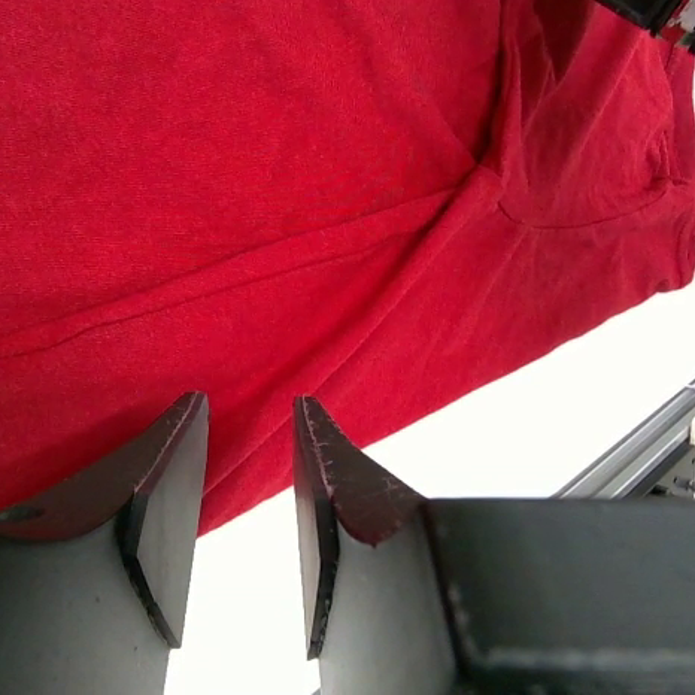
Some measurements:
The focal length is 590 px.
<question>gripper axis vs the red cloth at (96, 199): inside 27 mm? Return a boolean.</question>
<answer>false</answer>
<question>What is the projected distance from the fingertips to the red cloth along the approach direction? (Unit: mm) Leave out the unit.</question>
<answer>53</answer>
